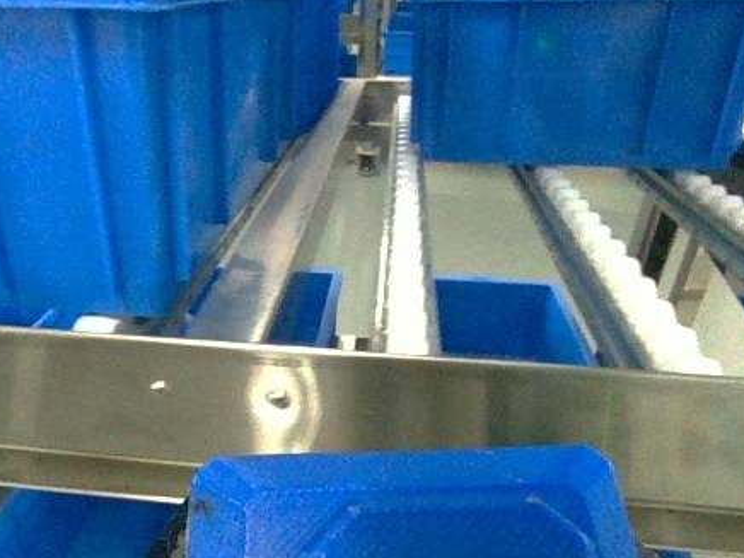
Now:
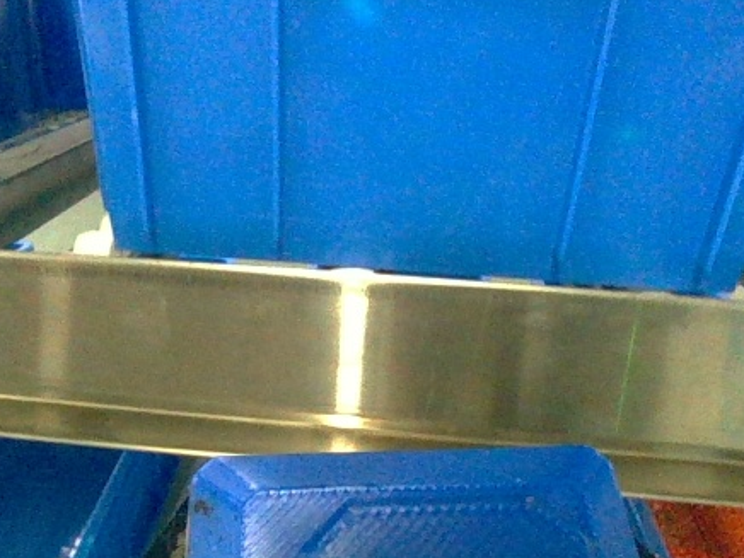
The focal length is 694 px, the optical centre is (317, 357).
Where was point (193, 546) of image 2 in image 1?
on the gripper
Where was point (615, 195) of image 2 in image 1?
[28, 235]
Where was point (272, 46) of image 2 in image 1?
out of view
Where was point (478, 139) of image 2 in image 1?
out of view
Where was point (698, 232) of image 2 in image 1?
[106, 265]
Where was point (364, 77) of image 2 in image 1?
out of view
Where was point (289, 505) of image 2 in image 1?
moved
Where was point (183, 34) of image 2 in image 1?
out of view
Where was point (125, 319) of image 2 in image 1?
out of view
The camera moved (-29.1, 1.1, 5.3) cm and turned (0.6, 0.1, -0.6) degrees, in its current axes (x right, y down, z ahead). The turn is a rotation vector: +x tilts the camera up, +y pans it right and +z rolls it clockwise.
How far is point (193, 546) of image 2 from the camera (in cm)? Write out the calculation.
In image 1: it moves with the camera, so can't triangulate
Depth by eye ≈ 7.3 cm
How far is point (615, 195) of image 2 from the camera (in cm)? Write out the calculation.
In image 1: (28, 235)
Lens distortion: small
Corrected for the turn = (28, 235) rotated by (-0.6, -0.1, 0.6) degrees = (28, 239)
Disparity in x = 28 − 615 = -587 px
Pixels from centre = 28 − 317 = -289 px
Depth = (focal length × move right − pixels from centre × move ahead) / disparity = (694 × (-29.1) − (-289) × 5.3) / (-587) = (-20195.4 − (-1531.7)) / (-587) = -18663.7 / (-587) = 31.8 cm
